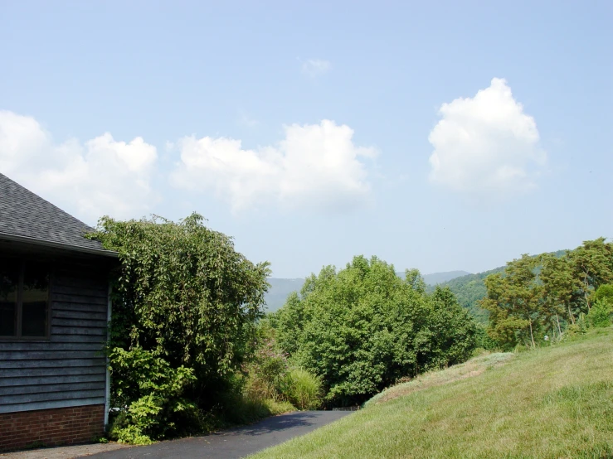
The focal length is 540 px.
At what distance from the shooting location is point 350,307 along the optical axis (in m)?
44.2

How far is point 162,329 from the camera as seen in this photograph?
12.5m

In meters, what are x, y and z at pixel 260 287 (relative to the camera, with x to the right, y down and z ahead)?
(-1.16, 1.44, 13.59)

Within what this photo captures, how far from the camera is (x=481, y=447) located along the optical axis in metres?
6.66

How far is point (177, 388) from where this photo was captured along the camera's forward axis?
39.8ft

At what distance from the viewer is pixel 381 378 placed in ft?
123

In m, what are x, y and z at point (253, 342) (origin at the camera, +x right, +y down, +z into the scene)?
(-1.53, 3.26, 15.66)

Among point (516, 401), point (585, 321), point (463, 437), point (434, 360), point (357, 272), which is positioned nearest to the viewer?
point (463, 437)

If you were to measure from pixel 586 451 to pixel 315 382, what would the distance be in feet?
60.8

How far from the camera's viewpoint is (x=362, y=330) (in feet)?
127

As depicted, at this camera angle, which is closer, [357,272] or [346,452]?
[346,452]

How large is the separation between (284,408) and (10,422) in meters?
11.2

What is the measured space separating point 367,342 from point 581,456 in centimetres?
3344

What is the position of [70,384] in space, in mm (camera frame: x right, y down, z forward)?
(-4817, 3152, 11070)

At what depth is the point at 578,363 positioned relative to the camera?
1270cm

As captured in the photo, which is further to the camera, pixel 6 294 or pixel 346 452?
pixel 6 294

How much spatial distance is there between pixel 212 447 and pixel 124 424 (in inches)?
84.2

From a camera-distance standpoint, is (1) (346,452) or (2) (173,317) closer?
(1) (346,452)

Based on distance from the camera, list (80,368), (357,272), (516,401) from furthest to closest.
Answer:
(357,272), (80,368), (516,401)

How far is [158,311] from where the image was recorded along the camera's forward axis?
1198 cm

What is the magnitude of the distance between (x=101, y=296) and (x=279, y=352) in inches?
500

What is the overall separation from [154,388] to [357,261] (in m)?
47.8

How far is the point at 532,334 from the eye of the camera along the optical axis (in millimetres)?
51844
